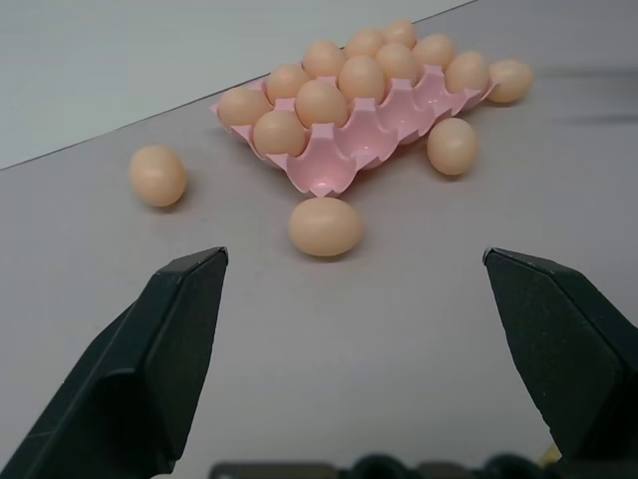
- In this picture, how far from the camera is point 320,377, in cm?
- 20.4 cm.
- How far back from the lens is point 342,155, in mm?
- About 284 mm.
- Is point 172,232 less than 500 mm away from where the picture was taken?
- yep
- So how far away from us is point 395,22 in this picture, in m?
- About 0.379 m.
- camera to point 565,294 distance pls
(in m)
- I'd estimate 0.072 m.
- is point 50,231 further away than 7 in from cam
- yep
